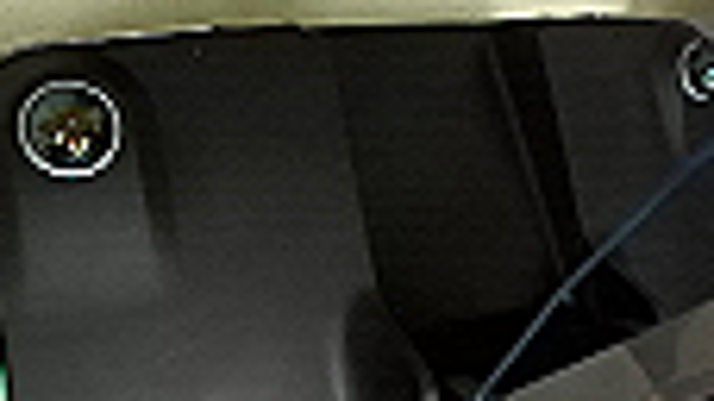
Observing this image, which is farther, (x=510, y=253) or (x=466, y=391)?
(x=510, y=253)

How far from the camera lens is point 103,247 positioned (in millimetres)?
322

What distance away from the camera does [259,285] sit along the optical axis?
0.35m

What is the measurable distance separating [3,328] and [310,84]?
23.6 centimetres

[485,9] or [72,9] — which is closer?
[72,9]

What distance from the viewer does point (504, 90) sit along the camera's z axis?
19.93 inches

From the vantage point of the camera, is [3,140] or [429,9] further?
[429,9]

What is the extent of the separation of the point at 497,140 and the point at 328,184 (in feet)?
0.60

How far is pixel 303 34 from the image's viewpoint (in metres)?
0.38

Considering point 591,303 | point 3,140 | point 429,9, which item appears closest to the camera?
point 3,140

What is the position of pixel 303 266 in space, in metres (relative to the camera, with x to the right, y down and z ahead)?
(-0.035, 0.042, 0.366)

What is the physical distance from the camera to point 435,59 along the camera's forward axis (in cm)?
48.6

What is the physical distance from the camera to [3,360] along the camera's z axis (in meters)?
0.30

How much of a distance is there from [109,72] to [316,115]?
0.13 metres

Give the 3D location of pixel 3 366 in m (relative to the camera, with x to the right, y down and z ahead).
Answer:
(-0.195, 0.092, 0.299)

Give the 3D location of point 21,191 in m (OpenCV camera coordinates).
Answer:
(-0.188, -0.005, 0.305)

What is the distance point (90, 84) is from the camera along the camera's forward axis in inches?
12.52

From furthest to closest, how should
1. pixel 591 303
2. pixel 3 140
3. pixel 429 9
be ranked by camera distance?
1. pixel 429 9
2. pixel 591 303
3. pixel 3 140

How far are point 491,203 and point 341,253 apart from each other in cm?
16.1

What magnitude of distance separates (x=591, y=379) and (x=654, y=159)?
31.1 centimetres

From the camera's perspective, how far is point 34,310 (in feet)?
1.00

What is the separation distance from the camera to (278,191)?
0.37 meters

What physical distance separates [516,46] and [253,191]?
0.905ft
